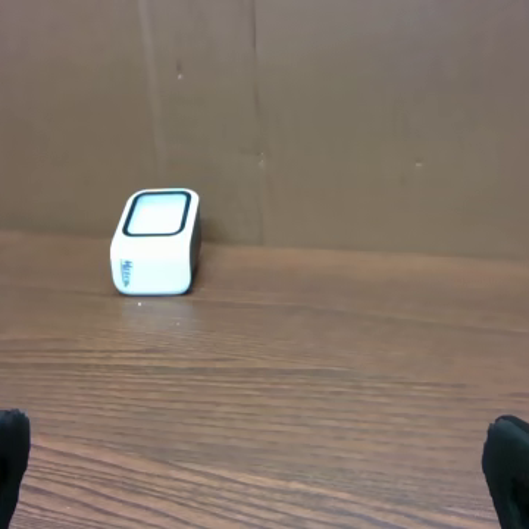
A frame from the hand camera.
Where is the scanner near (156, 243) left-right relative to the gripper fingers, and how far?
Approximately 11cm left.
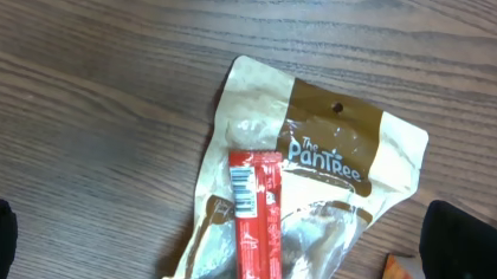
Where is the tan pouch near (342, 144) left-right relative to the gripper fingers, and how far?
Approximately 9cm right.
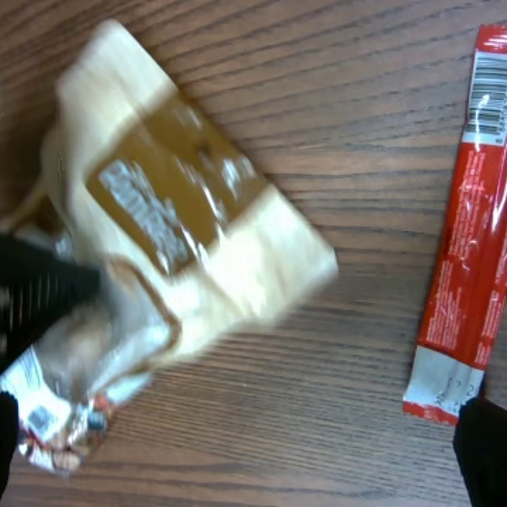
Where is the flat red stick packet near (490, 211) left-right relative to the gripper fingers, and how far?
Approximately 9cm right.
